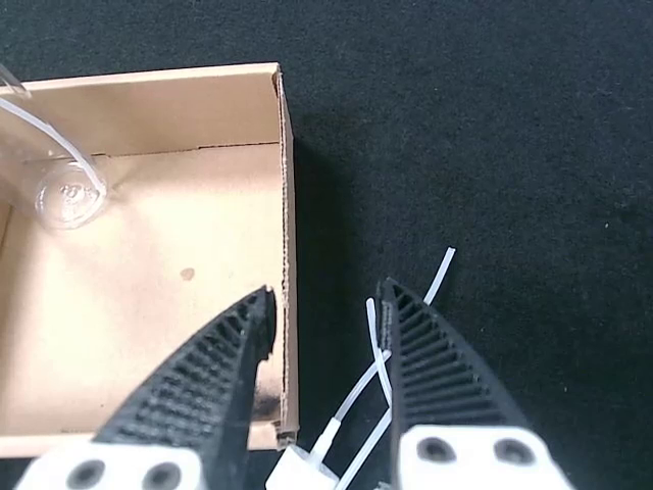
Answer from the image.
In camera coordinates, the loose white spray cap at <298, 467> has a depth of 16.8 cm.
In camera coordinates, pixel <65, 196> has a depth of 23.8 cm.
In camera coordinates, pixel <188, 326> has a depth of 20.6 cm.
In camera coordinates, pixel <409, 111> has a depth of 24.2 cm.
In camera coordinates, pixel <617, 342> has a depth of 19.0 cm.
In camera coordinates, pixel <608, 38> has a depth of 24.9 cm.
